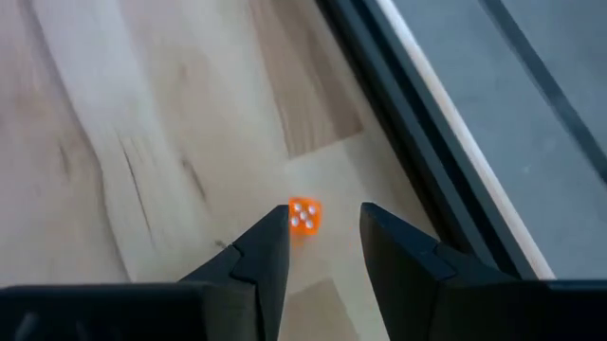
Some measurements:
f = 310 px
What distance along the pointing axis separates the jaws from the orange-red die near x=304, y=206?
2.6 centimetres or so.

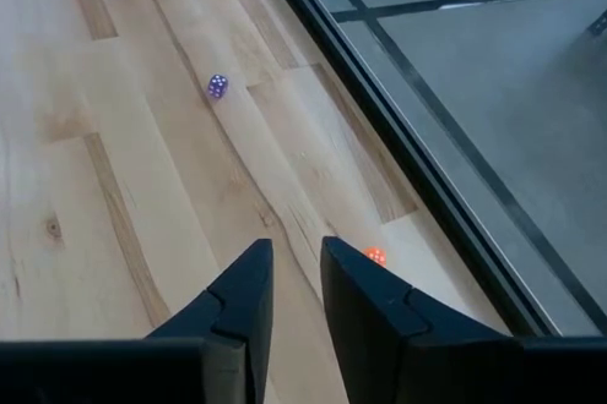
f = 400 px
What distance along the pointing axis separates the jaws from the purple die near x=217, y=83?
25.2 centimetres or so.

